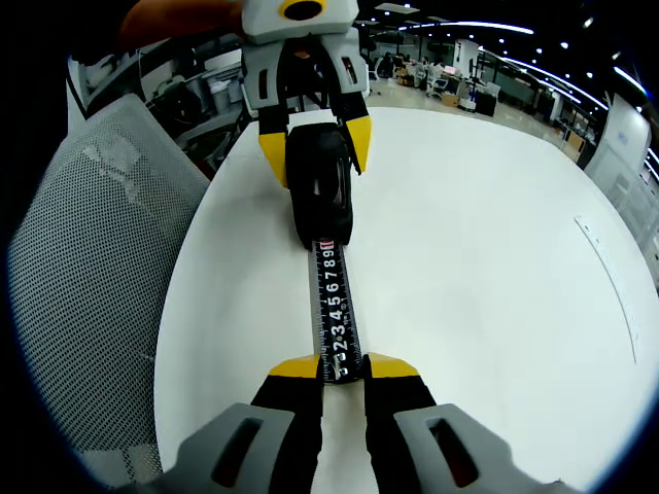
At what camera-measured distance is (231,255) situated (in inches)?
7.20

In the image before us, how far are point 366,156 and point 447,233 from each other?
10.4 cm

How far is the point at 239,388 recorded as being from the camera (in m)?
0.114

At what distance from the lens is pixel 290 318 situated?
146 mm

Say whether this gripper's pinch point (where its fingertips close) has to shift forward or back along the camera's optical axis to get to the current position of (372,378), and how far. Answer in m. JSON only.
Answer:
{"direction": "back", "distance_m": 0.043}

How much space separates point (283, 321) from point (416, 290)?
0.327 feet

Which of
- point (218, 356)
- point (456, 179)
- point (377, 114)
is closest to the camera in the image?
point (218, 356)

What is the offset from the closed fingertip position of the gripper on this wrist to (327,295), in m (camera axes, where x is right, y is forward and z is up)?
(-0.010, 0.014, 0.034)

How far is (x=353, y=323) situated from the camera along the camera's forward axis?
0.421 ft

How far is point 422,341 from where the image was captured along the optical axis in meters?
0.131

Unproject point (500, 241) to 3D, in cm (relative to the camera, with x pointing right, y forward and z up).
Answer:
(17.1, 18.2, 1.3)

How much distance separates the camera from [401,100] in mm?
2886

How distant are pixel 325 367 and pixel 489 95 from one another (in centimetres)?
493.9

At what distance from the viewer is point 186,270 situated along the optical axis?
174mm

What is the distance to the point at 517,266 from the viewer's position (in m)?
0.162

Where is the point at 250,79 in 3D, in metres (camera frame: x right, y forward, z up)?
(-0.065, 0.115, 0.130)

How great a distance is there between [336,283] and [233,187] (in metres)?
0.202

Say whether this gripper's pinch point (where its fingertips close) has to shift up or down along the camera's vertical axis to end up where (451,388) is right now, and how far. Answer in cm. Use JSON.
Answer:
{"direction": "down", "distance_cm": 2.7}

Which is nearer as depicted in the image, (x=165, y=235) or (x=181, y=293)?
(x=181, y=293)

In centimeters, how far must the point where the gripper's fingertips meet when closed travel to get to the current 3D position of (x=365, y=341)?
1.7

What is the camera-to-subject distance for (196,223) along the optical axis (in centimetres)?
21.4

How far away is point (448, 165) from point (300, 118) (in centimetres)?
32.9

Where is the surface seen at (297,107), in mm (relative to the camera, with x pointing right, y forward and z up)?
(-181, 811, 655)

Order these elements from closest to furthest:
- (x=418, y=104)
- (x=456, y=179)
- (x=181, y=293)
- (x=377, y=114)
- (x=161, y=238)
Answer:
(x=181, y=293), (x=161, y=238), (x=456, y=179), (x=377, y=114), (x=418, y=104)

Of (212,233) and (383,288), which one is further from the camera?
(212,233)

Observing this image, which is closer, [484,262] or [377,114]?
[484,262]

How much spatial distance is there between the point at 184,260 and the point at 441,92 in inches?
178.07
